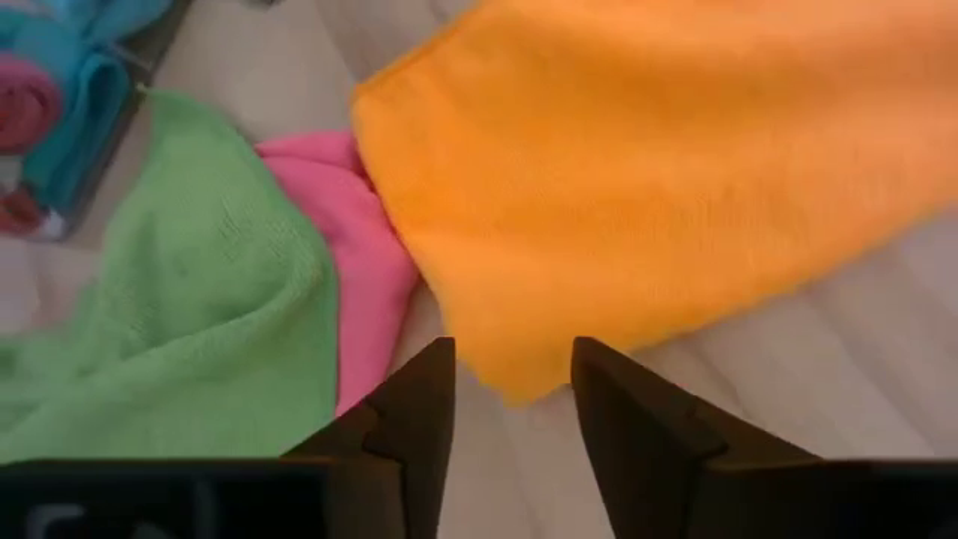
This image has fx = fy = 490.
(1) Is a rightward sweep from the image centre the one that risks meeting the pink towel seen at (32,96)?
Solution: no
(2) If something struck the pink towel seen at (32,96) on its left as seen in the photo, would the pink towel seen at (32,96) move toward the middle or the edge of the frame?
Solution: the middle
(3) Within the frame, could more equal-width items be lined up side by side to the right of the cloth seen at (639,157) than to its left?
Solution: no
